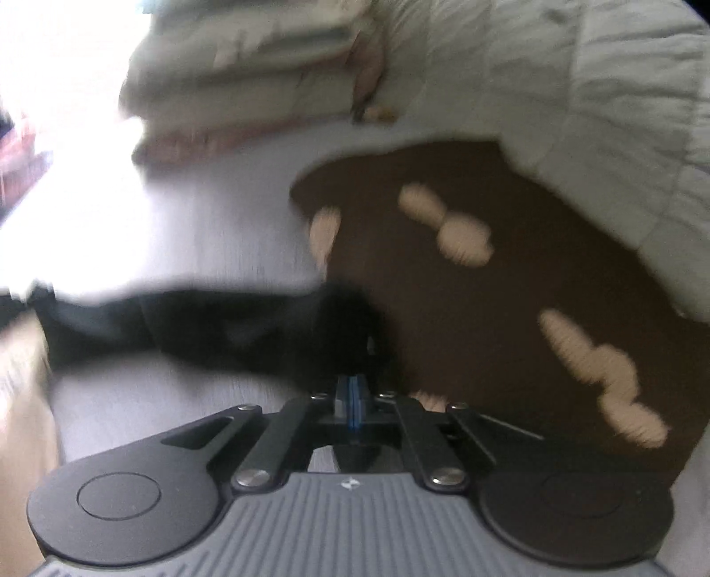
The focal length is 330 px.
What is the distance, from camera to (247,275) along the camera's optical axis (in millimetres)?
282

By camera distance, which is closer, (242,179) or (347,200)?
(347,200)

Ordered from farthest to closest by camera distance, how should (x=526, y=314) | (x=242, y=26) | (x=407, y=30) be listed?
(x=407, y=30) → (x=242, y=26) → (x=526, y=314)

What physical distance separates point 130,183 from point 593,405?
740mm

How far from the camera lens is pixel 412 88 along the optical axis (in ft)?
1.582

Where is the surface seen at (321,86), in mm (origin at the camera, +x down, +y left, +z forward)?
(-402, 54, 529)

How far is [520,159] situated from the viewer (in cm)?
30.9

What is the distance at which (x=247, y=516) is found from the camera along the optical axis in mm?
44

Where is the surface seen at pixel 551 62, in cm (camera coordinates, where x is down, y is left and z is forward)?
(-25.4, -21.5, 23.5)

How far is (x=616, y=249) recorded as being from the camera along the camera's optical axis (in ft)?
0.681

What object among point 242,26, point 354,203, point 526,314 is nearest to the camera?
point 526,314

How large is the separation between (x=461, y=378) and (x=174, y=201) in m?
0.449

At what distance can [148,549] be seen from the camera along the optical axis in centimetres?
3.2

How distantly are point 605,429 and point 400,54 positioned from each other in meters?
0.631

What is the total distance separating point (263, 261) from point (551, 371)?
24.5cm

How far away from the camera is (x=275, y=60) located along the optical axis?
43.7cm

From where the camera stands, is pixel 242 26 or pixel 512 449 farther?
pixel 242 26

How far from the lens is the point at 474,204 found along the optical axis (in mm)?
238

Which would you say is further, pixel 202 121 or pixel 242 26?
pixel 202 121

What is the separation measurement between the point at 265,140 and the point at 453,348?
0.531m

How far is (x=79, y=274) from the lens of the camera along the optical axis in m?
0.331

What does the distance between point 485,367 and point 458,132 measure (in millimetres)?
374

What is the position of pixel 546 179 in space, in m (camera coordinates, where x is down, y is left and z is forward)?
(-0.126, -0.205, 0.286)
